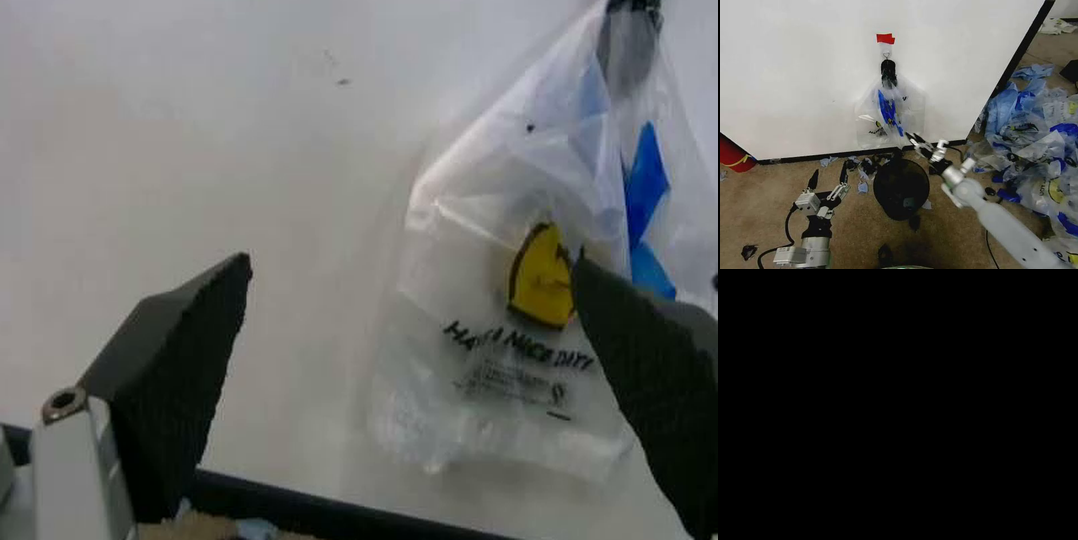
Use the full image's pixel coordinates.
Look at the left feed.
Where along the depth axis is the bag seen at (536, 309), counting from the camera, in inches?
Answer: 17.0 in
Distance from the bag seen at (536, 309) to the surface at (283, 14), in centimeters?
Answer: 32.2 cm
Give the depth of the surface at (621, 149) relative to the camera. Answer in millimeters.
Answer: 415 mm
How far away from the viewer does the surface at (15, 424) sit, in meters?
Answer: 0.520 m
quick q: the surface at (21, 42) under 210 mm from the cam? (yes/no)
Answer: no
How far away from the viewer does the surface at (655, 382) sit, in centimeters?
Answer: 9.1 cm
